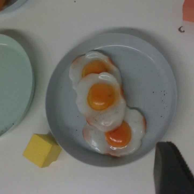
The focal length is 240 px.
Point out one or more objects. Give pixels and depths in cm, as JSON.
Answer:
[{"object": "grey plate", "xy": [154, 81], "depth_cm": 33.2}, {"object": "yellow block", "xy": [41, 149], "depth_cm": 33.2}]

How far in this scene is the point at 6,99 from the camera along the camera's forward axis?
1.332ft

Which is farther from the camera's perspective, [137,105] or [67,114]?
[67,114]

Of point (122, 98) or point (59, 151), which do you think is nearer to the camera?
point (122, 98)

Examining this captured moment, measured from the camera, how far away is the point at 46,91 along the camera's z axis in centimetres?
36.7

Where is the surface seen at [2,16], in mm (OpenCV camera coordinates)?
(-171, -146, 448)

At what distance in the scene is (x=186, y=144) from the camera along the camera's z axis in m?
0.31

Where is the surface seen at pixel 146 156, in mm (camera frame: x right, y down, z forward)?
(65, 77, 318)

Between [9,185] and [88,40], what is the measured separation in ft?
0.83

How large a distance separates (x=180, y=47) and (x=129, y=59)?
69 millimetres

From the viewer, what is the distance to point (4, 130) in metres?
0.40

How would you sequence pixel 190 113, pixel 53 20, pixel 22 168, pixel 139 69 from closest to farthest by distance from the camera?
1. pixel 190 113
2. pixel 139 69
3. pixel 22 168
4. pixel 53 20

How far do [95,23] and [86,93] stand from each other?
11.6 centimetres

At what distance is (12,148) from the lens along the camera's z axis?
387mm

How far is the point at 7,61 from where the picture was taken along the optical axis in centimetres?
41.9

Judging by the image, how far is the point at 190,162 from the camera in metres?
0.30

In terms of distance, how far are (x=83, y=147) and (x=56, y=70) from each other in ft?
0.40

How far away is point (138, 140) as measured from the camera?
0.32m
